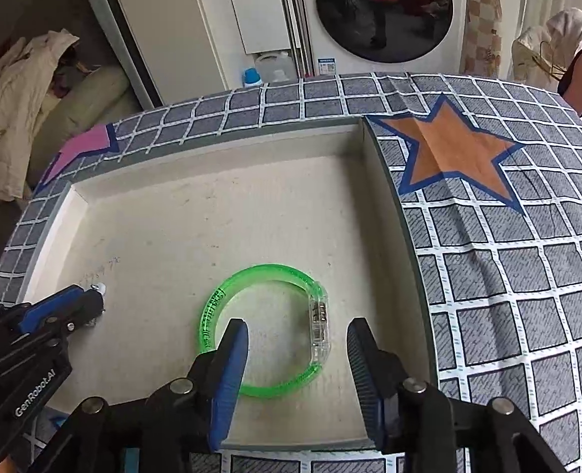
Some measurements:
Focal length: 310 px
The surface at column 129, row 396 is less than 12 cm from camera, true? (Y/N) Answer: N.
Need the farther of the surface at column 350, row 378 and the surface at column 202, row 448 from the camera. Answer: surface at column 350, row 378
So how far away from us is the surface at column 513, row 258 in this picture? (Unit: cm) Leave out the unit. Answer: 16.9
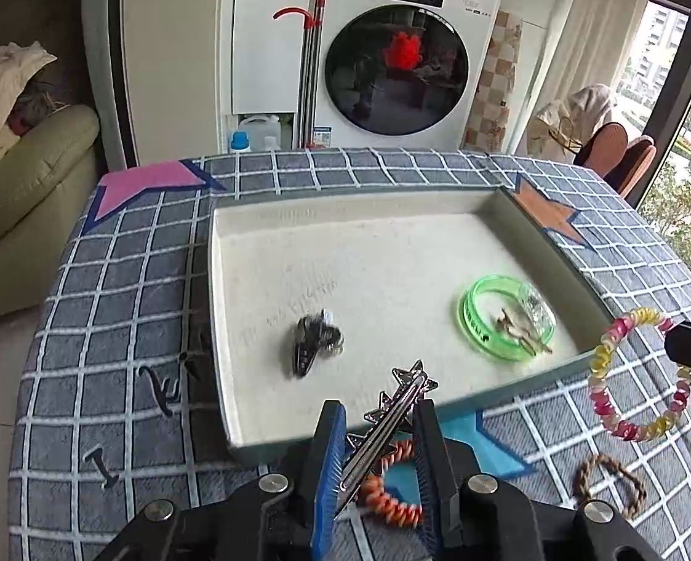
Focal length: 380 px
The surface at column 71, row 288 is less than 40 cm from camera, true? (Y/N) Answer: Y.
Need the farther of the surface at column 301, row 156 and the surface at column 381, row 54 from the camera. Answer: surface at column 381, row 54
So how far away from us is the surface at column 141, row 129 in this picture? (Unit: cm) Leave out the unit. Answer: 89.8
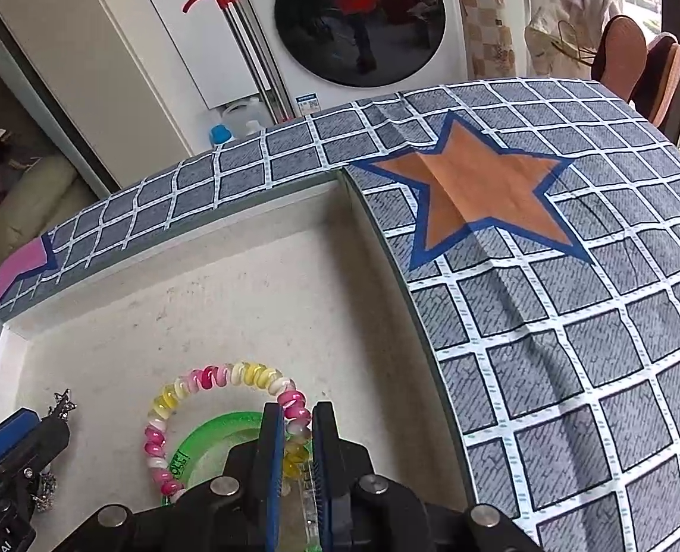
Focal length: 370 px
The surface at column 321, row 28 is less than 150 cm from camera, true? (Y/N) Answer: Y.
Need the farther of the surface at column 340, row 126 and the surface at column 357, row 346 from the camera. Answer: surface at column 340, row 126
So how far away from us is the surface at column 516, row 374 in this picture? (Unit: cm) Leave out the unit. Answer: 14.0
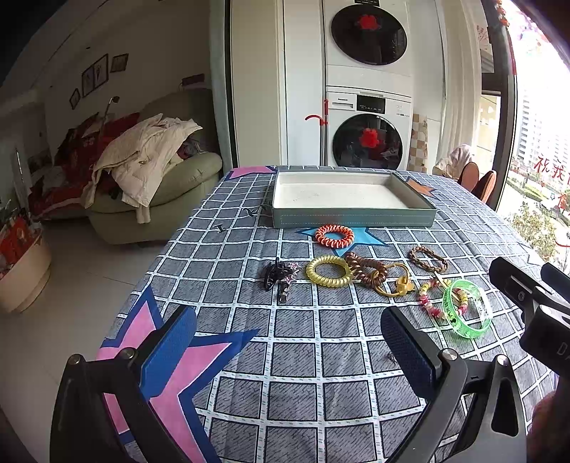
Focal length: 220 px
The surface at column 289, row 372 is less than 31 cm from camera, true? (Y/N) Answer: Y.
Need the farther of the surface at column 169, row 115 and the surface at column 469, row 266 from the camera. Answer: surface at column 169, row 115
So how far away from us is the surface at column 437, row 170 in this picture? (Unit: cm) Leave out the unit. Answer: 100.6
